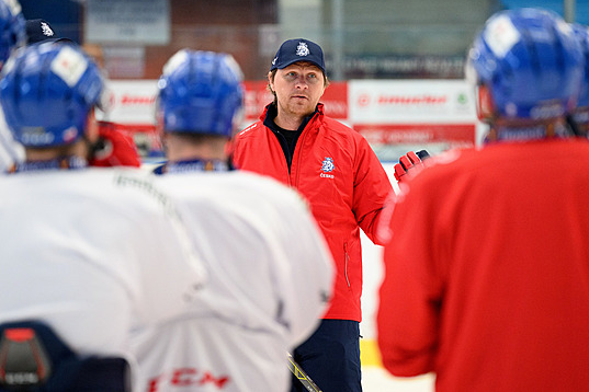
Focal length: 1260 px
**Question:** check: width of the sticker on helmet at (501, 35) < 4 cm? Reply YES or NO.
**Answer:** NO

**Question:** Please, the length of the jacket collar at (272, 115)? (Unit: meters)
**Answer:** 0.21 m

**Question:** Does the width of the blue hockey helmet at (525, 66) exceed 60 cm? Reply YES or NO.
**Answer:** NO

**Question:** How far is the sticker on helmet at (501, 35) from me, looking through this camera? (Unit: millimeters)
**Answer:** 2716 mm

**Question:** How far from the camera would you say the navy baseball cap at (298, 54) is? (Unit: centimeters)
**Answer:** 413 cm

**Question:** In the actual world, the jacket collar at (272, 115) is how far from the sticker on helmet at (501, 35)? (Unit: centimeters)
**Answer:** 152 cm

